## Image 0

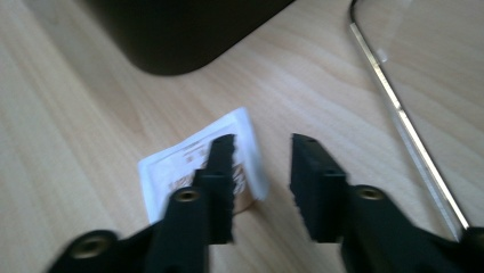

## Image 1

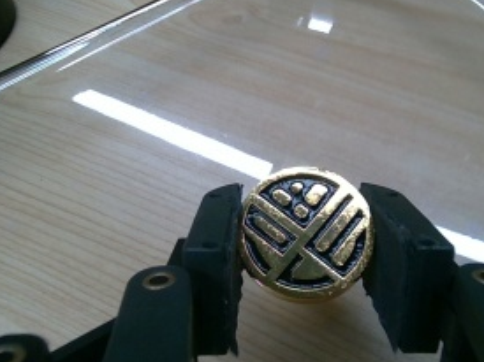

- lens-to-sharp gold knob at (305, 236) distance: 85 mm
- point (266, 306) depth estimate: 126 mm
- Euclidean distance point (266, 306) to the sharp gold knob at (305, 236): 50 mm
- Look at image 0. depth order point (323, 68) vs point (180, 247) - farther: point (323, 68)
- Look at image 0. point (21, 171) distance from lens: 148 mm
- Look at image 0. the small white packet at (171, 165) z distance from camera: 134 mm
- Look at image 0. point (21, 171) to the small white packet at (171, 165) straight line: 96 mm
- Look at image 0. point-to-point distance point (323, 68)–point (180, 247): 136 mm
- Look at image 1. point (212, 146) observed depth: 159 mm
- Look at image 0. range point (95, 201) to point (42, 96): 95 mm
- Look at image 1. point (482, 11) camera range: 177 mm
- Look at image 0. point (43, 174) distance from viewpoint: 145 mm
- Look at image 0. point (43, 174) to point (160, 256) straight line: 140 mm
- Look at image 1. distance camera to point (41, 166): 166 mm
